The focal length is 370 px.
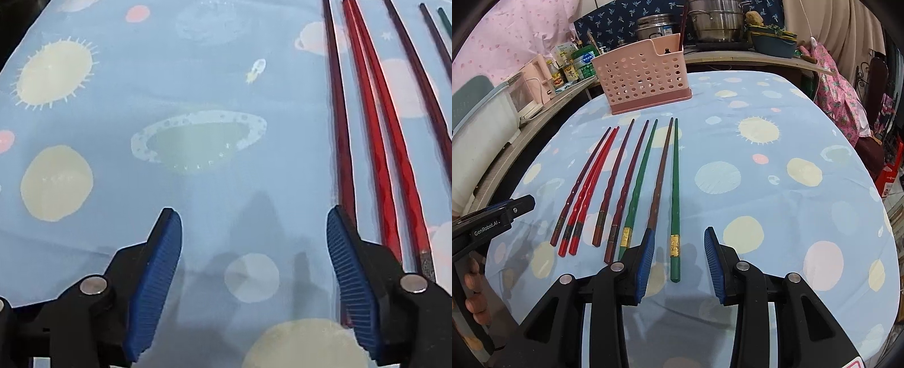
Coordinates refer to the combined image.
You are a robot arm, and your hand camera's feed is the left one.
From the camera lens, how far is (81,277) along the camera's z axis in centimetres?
17.0

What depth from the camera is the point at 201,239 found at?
0.175m

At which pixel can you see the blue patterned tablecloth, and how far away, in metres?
(146,67), 0.229 metres

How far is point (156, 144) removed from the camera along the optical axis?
20.1cm

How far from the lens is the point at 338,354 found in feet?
0.476

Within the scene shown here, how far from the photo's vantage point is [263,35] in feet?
0.768

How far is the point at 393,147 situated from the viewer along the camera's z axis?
0.187 m

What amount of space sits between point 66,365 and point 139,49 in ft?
0.722

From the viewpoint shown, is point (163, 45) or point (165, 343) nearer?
point (165, 343)

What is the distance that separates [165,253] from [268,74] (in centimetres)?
14.9

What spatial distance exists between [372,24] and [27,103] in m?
0.255

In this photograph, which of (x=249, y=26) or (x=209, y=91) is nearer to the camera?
(x=209, y=91)

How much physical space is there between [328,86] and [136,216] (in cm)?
13.4

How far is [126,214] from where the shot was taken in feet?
0.603

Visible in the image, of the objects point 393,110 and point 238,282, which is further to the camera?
point 393,110

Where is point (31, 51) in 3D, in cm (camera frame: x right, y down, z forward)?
(-15.8, -9.8, 24.6)

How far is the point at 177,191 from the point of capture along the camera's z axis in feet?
0.615

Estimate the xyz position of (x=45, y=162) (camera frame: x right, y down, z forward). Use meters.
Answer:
(-0.108, -0.009, 0.201)
